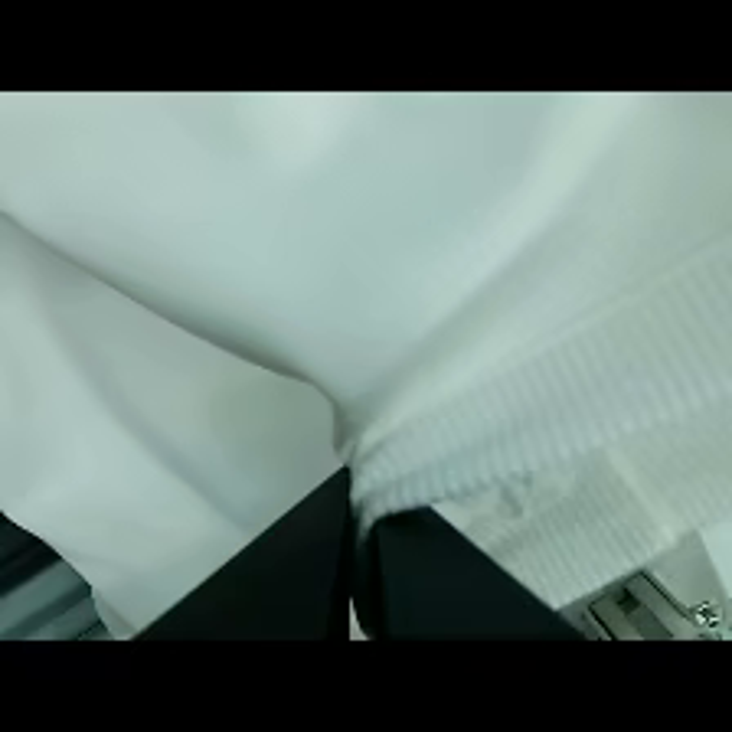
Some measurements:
> How far is the point at x=17, y=612 from me, looking through this camera (inches)?
13.0 in
> What is the depth value of the point at x=17, y=599 (inches)?
12.9 in
